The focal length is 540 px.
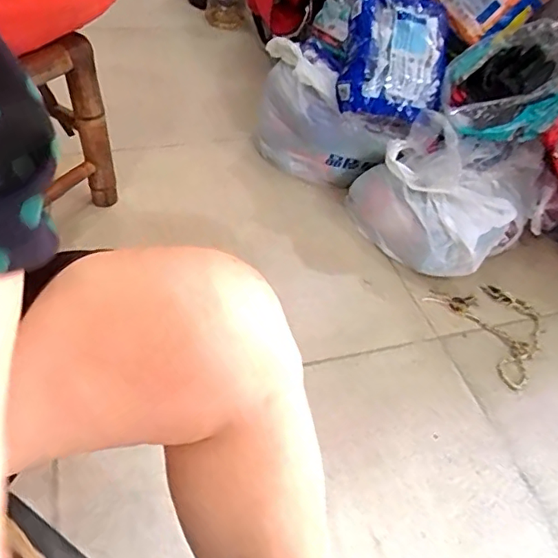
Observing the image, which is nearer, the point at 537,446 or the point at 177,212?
the point at 537,446

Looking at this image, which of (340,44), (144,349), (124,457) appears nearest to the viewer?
(144,349)

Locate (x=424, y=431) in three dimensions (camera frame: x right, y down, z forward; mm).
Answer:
(207, 215, 792)

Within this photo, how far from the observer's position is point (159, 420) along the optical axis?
1.218 feet

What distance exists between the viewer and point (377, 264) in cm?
102.4

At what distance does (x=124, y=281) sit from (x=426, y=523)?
1.796 ft

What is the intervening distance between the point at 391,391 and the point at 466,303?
24.0 centimetres

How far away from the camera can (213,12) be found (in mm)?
1483

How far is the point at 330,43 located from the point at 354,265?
459mm

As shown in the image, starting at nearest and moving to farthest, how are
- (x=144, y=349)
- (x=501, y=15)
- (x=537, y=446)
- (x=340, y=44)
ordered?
(x=144, y=349), (x=537, y=446), (x=501, y=15), (x=340, y=44)

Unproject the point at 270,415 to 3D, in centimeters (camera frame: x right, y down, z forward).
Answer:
(-0.7, 9.6, 39.3)

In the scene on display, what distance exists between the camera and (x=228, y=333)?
0.353 meters

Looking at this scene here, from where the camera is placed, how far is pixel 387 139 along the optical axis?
983 millimetres

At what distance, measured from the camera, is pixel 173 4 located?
1636mm

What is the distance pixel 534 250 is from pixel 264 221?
0.590 meters

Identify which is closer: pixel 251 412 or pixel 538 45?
pixel 251 412

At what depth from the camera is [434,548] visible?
2.279 feet

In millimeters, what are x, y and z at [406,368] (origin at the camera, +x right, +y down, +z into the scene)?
(200, 139, 868)

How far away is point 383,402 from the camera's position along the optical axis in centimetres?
81.8

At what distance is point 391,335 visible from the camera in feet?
2.974

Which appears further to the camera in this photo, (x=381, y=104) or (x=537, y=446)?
(x=381, y=104)

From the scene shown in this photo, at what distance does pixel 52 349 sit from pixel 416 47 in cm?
80.4

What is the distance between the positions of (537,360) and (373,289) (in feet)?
0.931
